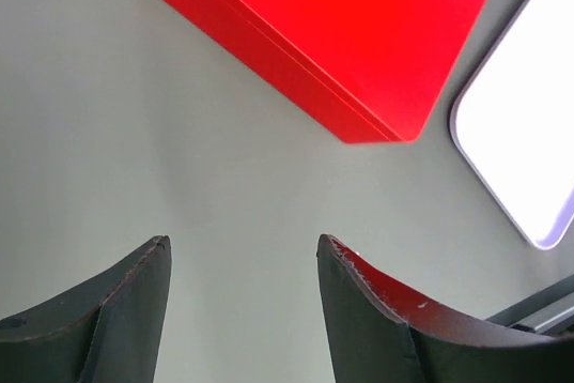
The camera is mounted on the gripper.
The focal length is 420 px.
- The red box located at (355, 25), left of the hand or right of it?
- Measured against the claw, the red box lies right.
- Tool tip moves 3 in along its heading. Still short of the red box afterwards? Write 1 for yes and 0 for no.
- 1
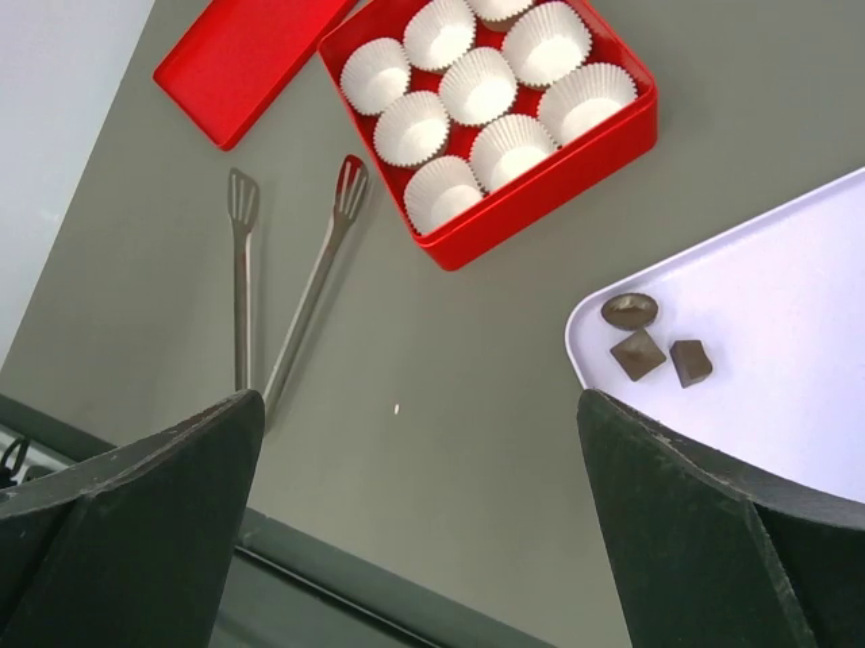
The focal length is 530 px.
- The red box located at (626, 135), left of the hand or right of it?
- Measured against the claw, the red box located at (626, 135) lies right.
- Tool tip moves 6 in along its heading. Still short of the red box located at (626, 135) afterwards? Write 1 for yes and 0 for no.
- 1
